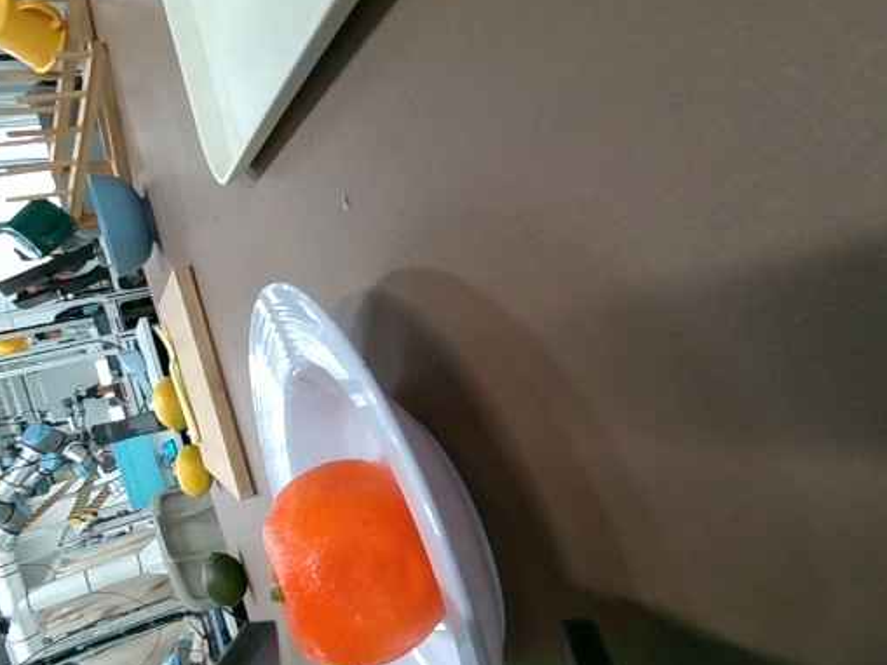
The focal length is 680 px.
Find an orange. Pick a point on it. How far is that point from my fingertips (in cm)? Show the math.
Where the fingertips would meet: pixel (419, 644), depth ≈ 16.4 cm
Orange: pixel (352, 563), depth ≈ 20.9 cm
Ahead = object depth − fingertip depth = 20.9 − 16.4 = 4.5 cm
Right of the fingertips ≈ -2.4 cm
Down from the fingertips ≈ -0.9 cm
Total distance = √(ahead² + right² + down²) = √(4.5² + (-2.4)² + (-0.9)²) = 5.2 cm
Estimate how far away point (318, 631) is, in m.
0.21
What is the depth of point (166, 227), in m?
0.74
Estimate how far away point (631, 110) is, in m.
0.12
